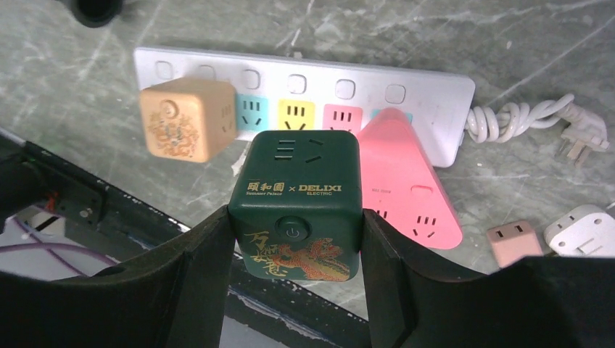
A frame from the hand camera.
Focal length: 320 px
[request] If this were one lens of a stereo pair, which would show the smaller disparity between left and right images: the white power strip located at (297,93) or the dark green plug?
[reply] The white power strip
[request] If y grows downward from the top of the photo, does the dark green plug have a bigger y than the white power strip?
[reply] Yes
